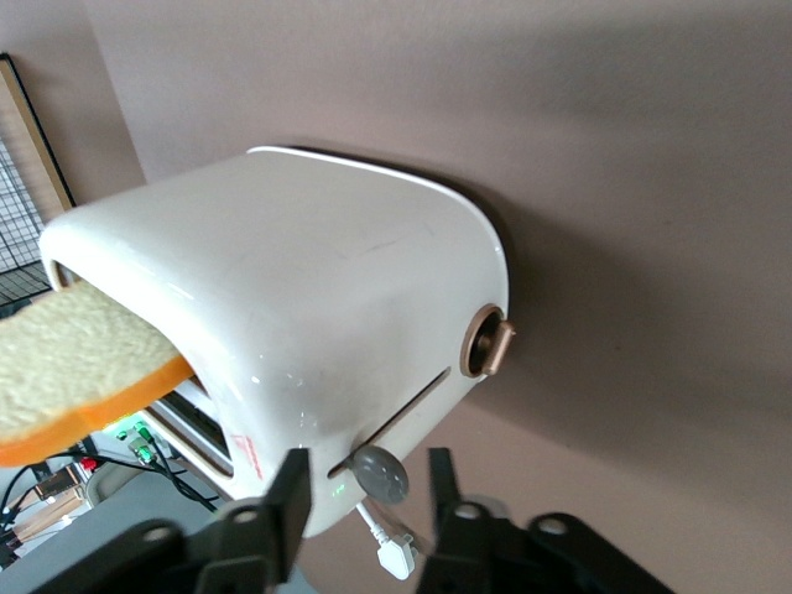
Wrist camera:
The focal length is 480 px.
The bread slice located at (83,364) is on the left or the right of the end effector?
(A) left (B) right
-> A
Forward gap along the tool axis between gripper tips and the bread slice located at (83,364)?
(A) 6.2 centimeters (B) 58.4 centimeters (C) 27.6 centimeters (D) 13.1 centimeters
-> A
